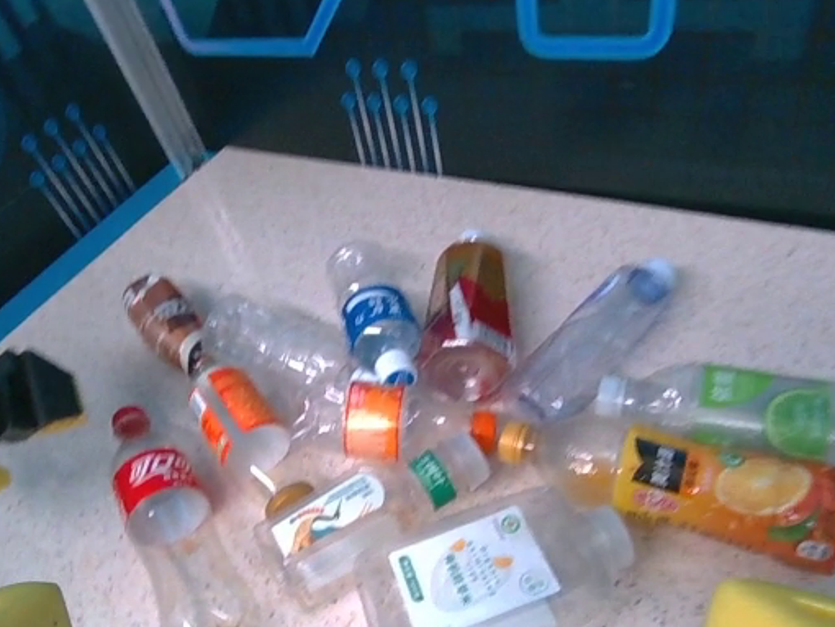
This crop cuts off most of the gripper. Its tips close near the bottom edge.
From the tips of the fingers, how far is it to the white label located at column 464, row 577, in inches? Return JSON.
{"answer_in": 11.9}

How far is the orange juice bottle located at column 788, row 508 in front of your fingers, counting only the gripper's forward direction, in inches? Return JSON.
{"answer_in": 8.5}

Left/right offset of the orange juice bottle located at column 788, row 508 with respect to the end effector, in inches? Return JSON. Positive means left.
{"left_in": -8.9}

